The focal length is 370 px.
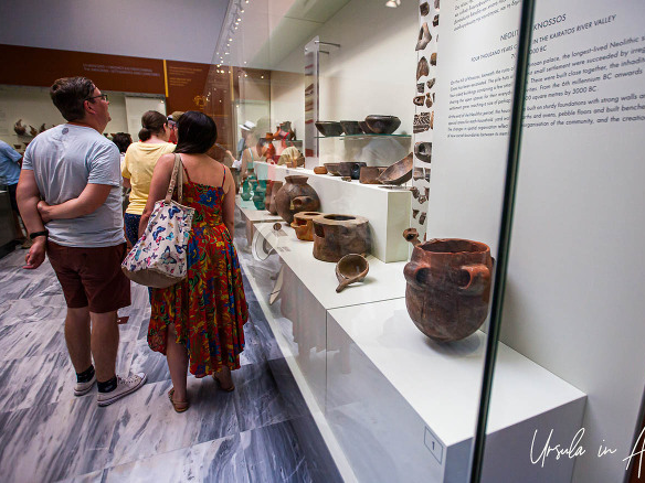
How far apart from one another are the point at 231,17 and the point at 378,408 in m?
3.89

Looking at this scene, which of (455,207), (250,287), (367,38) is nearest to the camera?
(455,207)

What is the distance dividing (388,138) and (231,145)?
2.40m

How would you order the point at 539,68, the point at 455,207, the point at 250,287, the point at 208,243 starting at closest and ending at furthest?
1. the point at 539,68
2. the point at 455,207
3. the point at 208,243
4. the point at 250,287

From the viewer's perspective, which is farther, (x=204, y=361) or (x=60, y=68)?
(x=60, y=68)

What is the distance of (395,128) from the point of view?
215 cm

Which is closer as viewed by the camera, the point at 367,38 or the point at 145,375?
the point at 145,375

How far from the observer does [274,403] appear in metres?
1.83

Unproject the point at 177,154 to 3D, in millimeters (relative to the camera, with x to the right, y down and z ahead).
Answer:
(-570, -340, 1436)

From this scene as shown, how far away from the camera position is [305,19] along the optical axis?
2688 mm

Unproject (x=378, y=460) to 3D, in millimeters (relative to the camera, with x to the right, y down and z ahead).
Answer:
(156, 618, 1042)

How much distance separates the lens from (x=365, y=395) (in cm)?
109

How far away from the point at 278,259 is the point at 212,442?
3.40 feet

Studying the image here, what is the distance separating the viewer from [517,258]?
964 millimetres

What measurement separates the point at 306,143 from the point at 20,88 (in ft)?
9.07

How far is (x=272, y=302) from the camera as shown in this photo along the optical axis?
248cm

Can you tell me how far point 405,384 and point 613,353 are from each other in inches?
17.0

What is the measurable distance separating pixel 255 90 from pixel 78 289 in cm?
252

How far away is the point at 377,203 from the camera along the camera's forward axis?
194cm

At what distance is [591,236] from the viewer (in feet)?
2.56

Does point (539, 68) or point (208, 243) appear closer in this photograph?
point (539, 68)

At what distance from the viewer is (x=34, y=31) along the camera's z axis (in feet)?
13.7

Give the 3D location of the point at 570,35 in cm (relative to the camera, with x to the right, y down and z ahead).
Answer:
(49, -41, 74)
